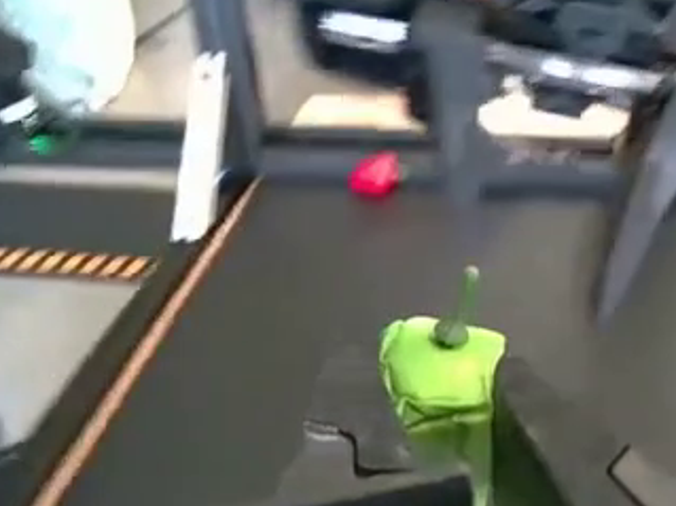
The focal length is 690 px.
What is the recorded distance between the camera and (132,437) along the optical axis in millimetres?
383

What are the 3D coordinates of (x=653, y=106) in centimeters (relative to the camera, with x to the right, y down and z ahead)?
(10.5, -4.9, 22.2)

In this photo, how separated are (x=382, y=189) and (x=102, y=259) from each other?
0.227 m

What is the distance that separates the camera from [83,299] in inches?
19.48

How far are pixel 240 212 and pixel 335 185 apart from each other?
89 mm

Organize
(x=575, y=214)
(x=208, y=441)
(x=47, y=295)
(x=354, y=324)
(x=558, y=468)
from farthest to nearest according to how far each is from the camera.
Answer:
(x=575, y=214)
(x=47, y=295)
(x=354, y=324)
(x=208, y=441)
(x=558, y=468)

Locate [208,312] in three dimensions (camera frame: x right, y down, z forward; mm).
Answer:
(-86, 40, 474)

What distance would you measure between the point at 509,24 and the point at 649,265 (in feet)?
1.072

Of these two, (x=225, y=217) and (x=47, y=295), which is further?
(x=225, y=217)

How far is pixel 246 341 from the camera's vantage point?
1.461 feet

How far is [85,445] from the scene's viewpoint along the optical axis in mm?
379

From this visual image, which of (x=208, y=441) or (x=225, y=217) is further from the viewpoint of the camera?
(x=225, y=217)

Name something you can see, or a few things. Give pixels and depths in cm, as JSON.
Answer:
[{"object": "small green stemmed toy vegetable", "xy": [439, 371], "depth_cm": 10.7}]

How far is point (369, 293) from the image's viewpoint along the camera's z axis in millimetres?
481

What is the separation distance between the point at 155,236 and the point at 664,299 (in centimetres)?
38.4

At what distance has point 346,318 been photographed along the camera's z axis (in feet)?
1.499

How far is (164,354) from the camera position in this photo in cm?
43.9

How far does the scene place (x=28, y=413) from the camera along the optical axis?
1.323ft
